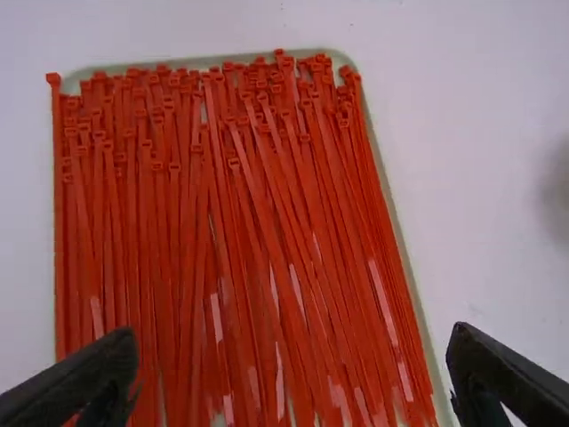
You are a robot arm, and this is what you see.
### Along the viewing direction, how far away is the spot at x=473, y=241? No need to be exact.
0.30 m

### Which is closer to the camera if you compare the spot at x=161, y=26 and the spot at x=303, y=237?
the spot at x=303, y=237

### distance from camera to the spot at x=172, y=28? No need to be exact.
0.32 m

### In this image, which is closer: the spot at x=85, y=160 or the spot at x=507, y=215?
the spot at x=85, y=160

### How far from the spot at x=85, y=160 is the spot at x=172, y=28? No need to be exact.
0.15 m

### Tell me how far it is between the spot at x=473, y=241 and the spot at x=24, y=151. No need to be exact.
0.38 m

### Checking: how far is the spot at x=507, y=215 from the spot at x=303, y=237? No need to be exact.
0.19 m

